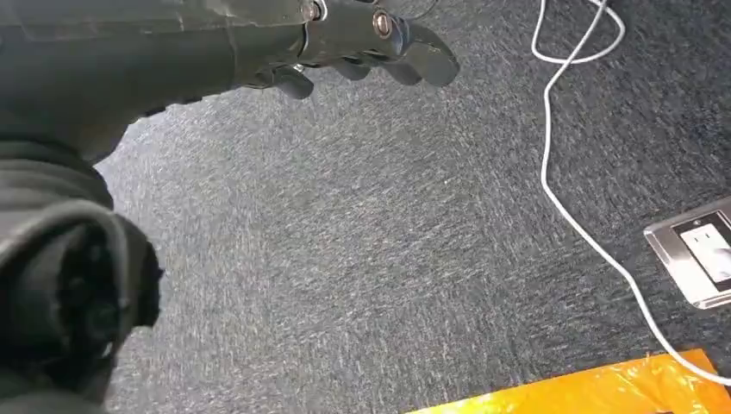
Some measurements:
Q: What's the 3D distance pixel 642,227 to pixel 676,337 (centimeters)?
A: 14.2
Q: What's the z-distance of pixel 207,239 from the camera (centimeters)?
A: 97.2
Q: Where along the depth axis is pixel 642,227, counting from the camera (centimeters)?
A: 49.5
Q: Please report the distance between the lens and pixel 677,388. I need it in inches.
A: 16.7
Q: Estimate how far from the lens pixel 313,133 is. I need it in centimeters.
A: 88.8
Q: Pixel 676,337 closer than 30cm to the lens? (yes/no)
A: No
